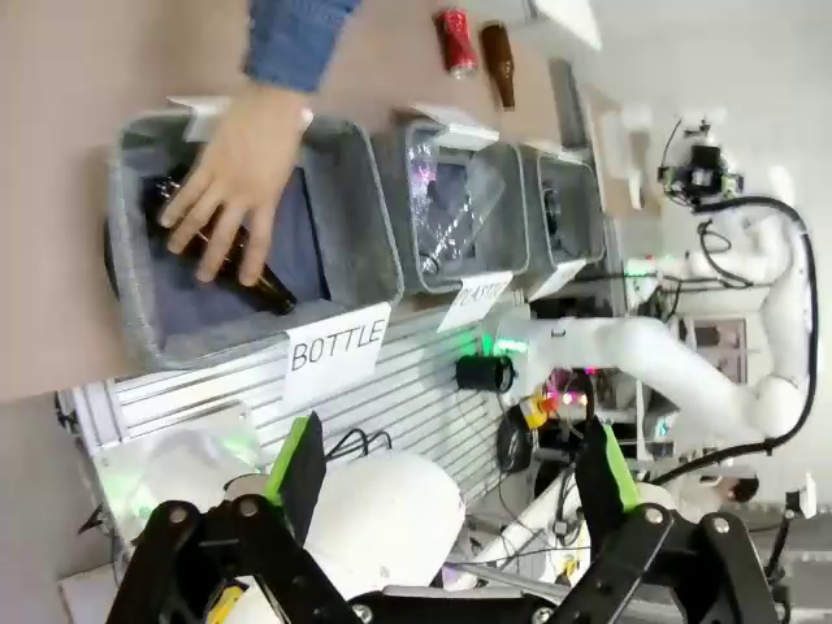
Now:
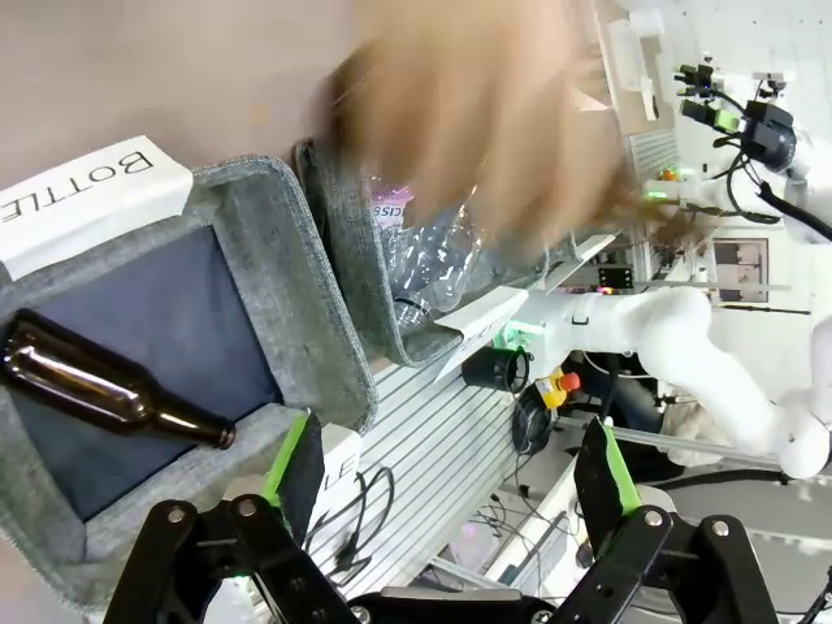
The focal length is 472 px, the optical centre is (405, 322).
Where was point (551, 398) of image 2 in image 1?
[533, 419]
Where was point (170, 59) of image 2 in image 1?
hidden
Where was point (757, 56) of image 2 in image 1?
[743, 147]
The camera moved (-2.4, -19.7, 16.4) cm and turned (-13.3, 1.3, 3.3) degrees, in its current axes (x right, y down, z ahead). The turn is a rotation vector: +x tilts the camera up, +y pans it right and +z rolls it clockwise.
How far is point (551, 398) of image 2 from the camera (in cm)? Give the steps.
Same point in image 1: (533, 419)
Lens distortion: small
Corrected for the turn = (533, 419) rotated by (13.3, -1.3, -3.3) degrees = (521, 301)
Shift in y = 301 − 398 = -97 px
Pixels from centre = 301 − 322 = -21 px
Depth = (focal length × move down − pixels from centre × move ahead) ÷ shift = (472 × (-19.7) − (-21) × 16.4) ÷ (-97) = (-9298.4 − (-344.4)) ÷ (-97) = -8954 ÷ (-97) = 92.3 cm
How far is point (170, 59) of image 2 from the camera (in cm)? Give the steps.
Same point in image 1: hidden, so can't triangulate
Estimated depth ≈ 31.6 cm
